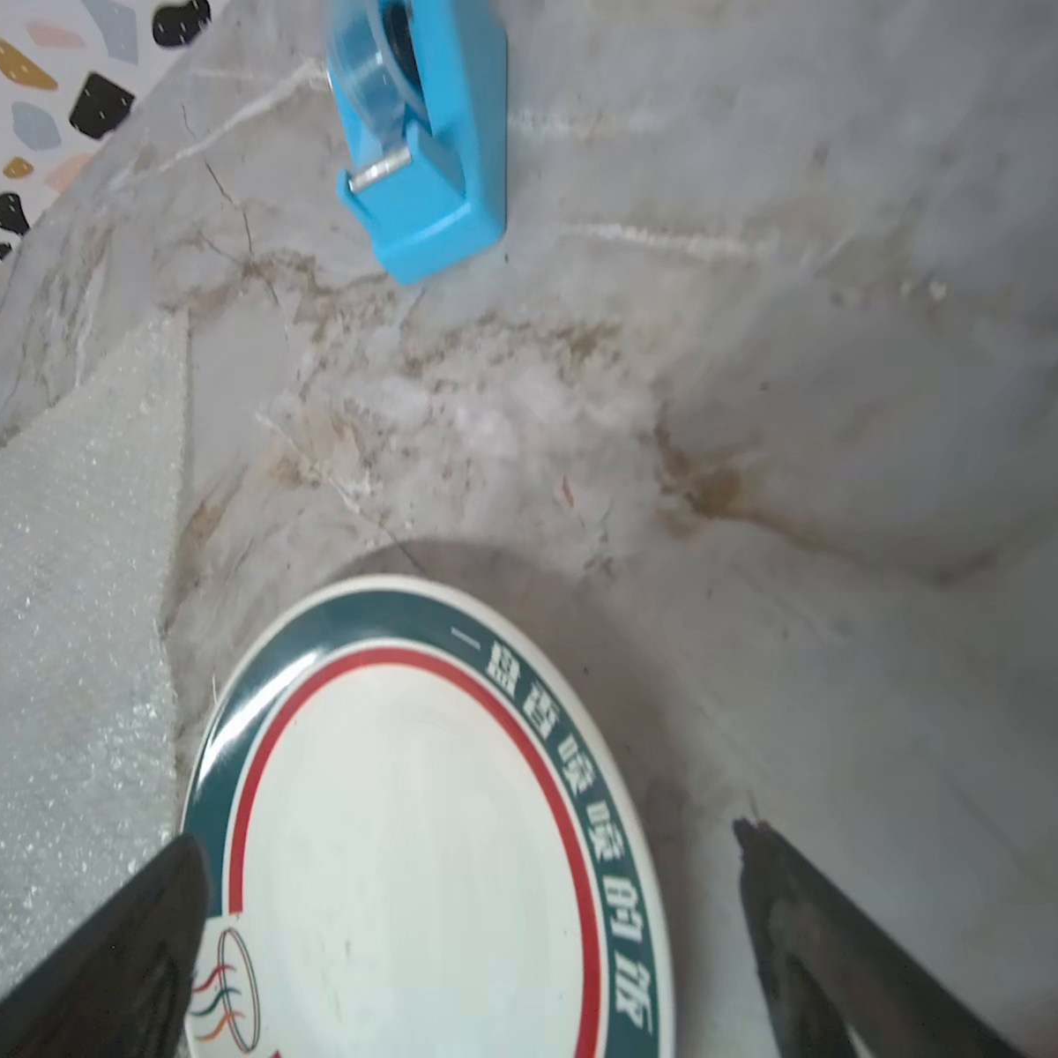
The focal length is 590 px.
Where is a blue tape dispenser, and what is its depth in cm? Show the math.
Location: (414, 53)
Endpoints: (347, 141), (504, 141)
Size in pixels = 504 - 347 = 157 px
Real size: about 5.8 cm
Depth = focal length * real size / size in pixels = 590 * 5.8 / 157 = 21.8 cm
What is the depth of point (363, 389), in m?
0.239
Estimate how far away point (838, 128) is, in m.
0.156
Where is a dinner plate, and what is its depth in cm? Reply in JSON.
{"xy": [432, 905], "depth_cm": 17.8}
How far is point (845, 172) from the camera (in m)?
0.153
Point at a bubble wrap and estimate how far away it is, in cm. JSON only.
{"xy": [44, 699], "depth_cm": 33.6}
